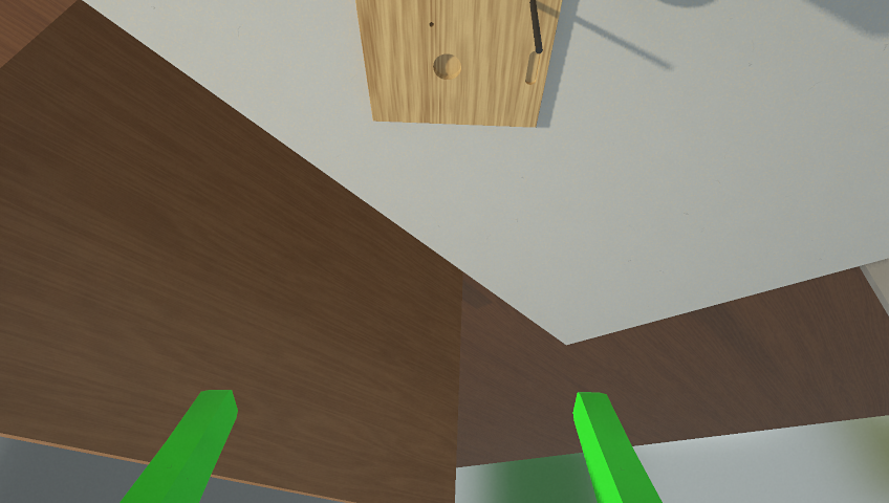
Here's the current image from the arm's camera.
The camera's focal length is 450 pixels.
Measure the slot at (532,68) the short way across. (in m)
0.010

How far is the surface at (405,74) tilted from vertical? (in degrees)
90

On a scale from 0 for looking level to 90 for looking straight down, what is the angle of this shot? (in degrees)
36

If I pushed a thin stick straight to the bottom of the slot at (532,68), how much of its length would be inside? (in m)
0.004

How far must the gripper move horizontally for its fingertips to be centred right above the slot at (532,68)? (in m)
0.133

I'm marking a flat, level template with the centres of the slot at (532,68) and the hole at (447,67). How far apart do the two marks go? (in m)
0.075

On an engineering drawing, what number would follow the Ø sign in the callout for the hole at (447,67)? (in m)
0.025

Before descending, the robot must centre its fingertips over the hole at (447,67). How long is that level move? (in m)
0.115

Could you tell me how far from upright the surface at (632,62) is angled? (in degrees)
90

